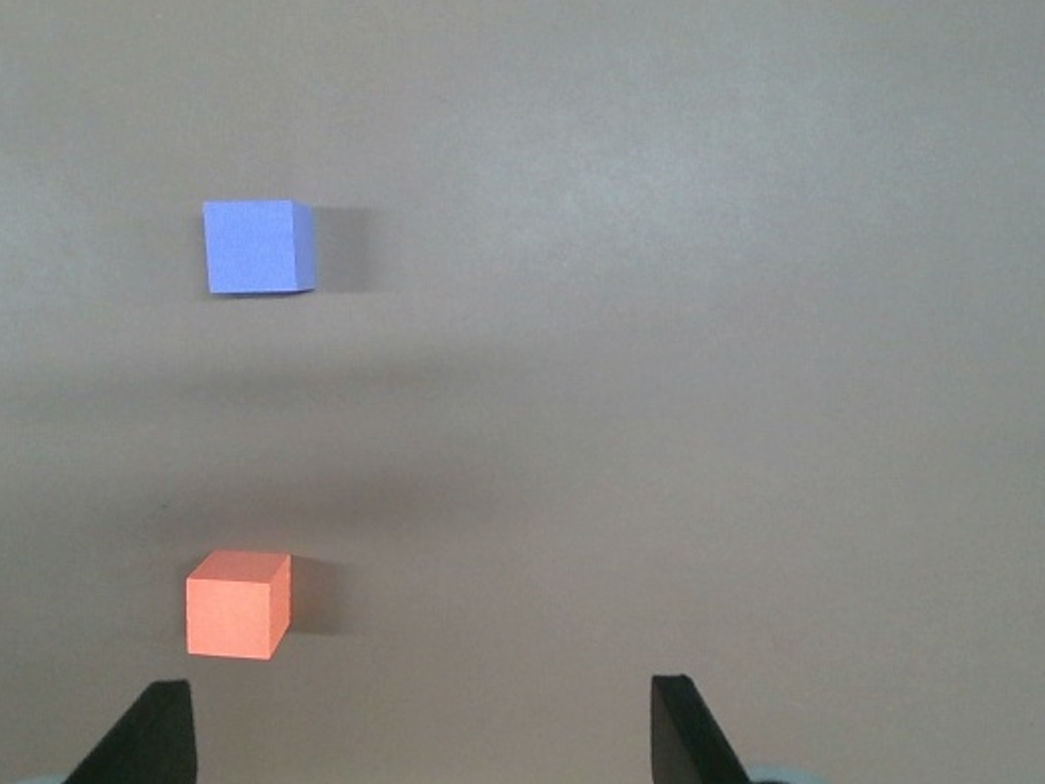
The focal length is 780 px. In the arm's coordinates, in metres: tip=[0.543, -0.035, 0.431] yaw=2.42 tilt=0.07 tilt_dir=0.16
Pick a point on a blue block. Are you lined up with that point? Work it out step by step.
Blue block: at (257, 239)
Spot straight below the gripper: (480, 388)
Gap right in the picture: about -0.144 m
Gap up in the picture: about 0.112 m
Picture right, in the arm's axes = (cos(yaw), sin(yaw)) = (cos(2.42), sin(2.42)) = (-0.751, 0.661)
Picture up, in the arm's axes = (-sin(yaw), cos(yaw)) = (-0.661, -0.751)
Move = gap right * picture right + gap up * picture up = -0.144 * (-0.751, 0.661) + 0.112 * (-0.661, -0.751) = (0.034, -0.179) m
Goal = tip + move = (0.543, -0.035) + (0.034, -0.179) = (0.577, -0.214) m
Length of the move = sqrt(0.034^2 + (-0.179)^2) = 0.182 m
Lined up (within 0.02 m)? 0.182 >= 0.02, so no
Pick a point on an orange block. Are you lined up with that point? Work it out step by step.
Orange block: at (239, 590)
Spot straight below the gripper: (480, 388)
Gap right in the picture: about -0.175 m
Gap up in the picture: about -0.137 m
Picture right, in the arm's axes = (cos(yaw), sin(yaw)) = (cos(2.42), sin(2.42)) = (-0.751, 0.661)
Picture up, in the arm's axes = (-sin(yaw), cos(yaw)) = (-0.661, -0.751)
Move = gap right * picture right + gap up * picture up = -0.175 * (-0.751, 0.661) + (-0.137) * (-0.661, -0.751) = (0.222, -0.013) m
Goal = tip + move = (0.543, -0.035) + (0.222, -0.013) = (0.765, -0.048) m
Length of the move = sqrt(0.222^2 + (-0.013)^2) = 0.222 m
Lined up (within 0.02 m)? 0.222 >= 0.02, so no
